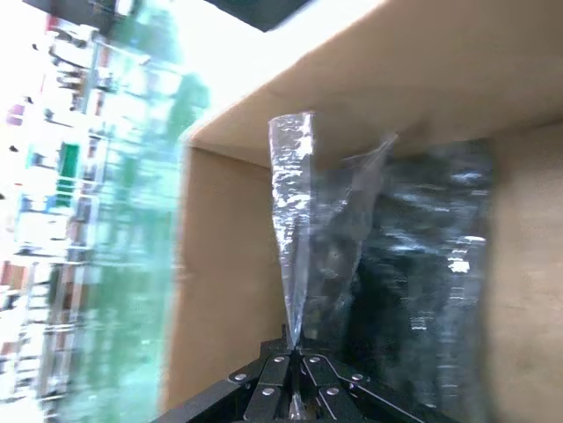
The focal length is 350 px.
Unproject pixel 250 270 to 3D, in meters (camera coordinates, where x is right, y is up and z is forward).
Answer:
(-0.025, -0.053, 0.304)

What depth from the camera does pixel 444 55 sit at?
16.1 cm

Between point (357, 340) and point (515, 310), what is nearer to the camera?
point (515, 310)

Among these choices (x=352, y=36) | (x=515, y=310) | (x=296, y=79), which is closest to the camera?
(x=352, y=36)

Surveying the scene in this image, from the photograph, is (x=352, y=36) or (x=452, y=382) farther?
(x=452, y=382)

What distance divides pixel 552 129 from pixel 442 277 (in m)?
0.117

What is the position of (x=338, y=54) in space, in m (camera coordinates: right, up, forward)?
(0.028, 0.075, 0.165)

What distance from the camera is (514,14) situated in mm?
135

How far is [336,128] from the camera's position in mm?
245

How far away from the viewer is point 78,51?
4322 mm

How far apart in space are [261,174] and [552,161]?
0.219 m

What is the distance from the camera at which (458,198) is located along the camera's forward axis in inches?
9.80

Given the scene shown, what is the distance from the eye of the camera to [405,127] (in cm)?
23.7

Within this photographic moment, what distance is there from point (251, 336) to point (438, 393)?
0.149 metres

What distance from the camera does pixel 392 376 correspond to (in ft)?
0.856

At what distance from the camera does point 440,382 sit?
23.4 cm

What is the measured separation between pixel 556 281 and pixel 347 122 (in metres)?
0.159

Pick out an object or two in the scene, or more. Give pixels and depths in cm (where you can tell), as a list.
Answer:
- box wall (221, 291): 28.3 cm
- packaging (295, 220)
